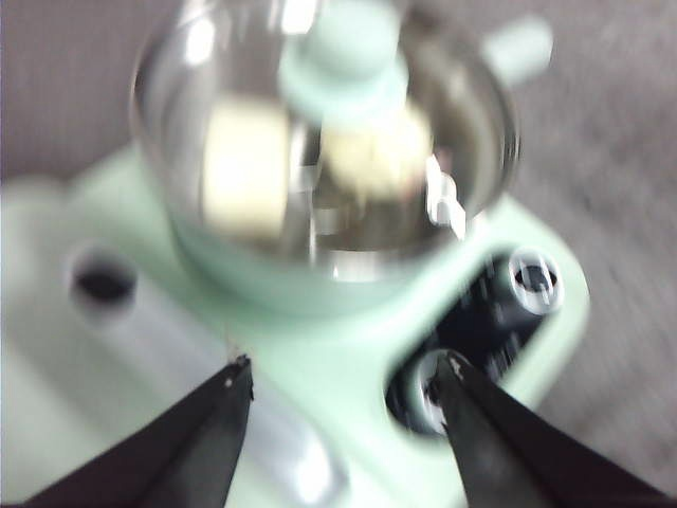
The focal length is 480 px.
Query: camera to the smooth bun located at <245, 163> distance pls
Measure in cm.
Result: Approx. 21.0 cm
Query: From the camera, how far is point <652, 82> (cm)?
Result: Approx. 45.6 cm
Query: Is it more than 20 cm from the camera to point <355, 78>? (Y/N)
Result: N
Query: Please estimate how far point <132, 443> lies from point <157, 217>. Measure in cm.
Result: Approx. 19.1 cm
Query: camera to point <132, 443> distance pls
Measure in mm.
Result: Approx. 82 mm
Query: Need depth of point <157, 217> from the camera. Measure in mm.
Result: Approx. 255 mm
